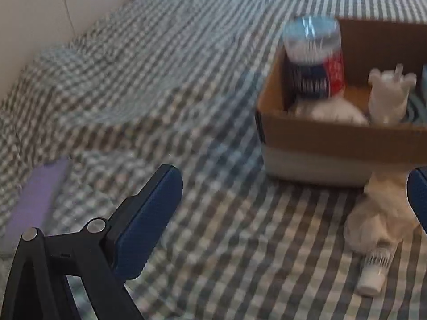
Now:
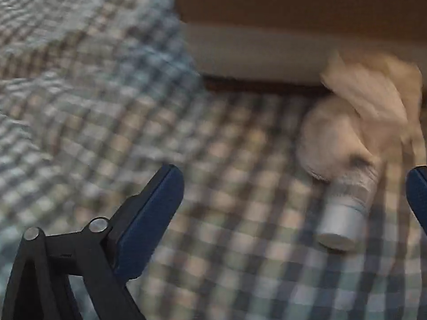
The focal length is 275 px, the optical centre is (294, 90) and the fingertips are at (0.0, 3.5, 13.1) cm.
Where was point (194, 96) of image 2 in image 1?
[266, 189]
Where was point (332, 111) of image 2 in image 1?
[368, 209]
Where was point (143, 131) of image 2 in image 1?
[232, 217]
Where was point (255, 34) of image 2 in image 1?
[319, 159]
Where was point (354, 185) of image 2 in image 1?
[380, 257]
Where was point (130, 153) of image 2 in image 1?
[223, 234]
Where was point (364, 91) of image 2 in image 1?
[390, 199]
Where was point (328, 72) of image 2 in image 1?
[367, 186]
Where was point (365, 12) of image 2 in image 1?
[395, 150]
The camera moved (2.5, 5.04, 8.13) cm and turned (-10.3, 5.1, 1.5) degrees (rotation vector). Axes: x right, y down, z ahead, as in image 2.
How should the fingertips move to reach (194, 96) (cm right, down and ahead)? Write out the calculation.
Same point in image 1: (266, 189)
Lens distortion: small
With the camera's turn undone = (266, 189) rotated by (10.3, -5.1, -1.5) degrees = (245, 138)
Parallax in x = 245 - 194 = 51 px
Pixels from centre = 245 - 294 = -49 px
Depth = (focal length × move right - pixels from centre × move ahead) / parallax = (275 × 2.5 - (-49) × 8.13) / 51 = (687.5 - (-398.37)) / 51 = 1085.87 / 51 = 21.3 cm
Right of the camera ≈ -8.2 cm
Down from the camera ≈ 0.5 cm
Offset = (right, down, depth) - fingertips = (-8.2, 0.5, 21.3) - (0.0, 3.5, 13.1) = (-8.2, -3.0, 8.2) cm
Would the fingertips close on that exact spot? no
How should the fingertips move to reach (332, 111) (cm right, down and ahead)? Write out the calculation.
Same point in image 1: (368, 209)
Lens distortion: too large to triangulate
Depth ≈ 14.4 cm
Right of the camera = (x - centre x) × depth / focal length = (332 - 294) × 14.4 / 275 = 2.0 cm
Down from the camera = (y - centre y) × depth / focal length = (111 - 90) × 14.4 / 275 = 1.1 cm
Offset = (right, down, depth) - fingertips = (2.0, 1.1, 14.4) - (0.0, 3.5, 13.1) = (2.0, -2.4, 1.3) cm
Would the fingertips close on that exact spot? no
